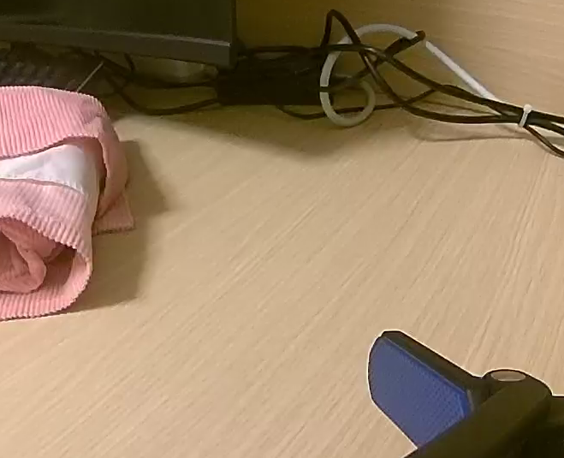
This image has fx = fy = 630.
Who is nearer to the camera, the spot at pixel <525, 319> or the spot at pixel <375, 202>? spot at pixel <525, 319>
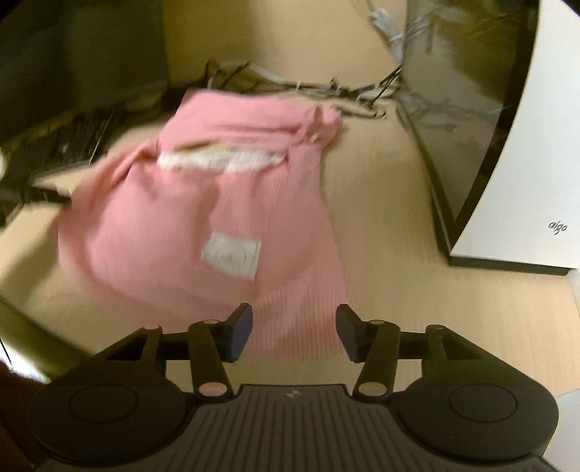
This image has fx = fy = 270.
Who is nearer to the camera, the spot at pixel <349, 89> or the spot at pixel <204, 266>? spot at pixel <204, 266>
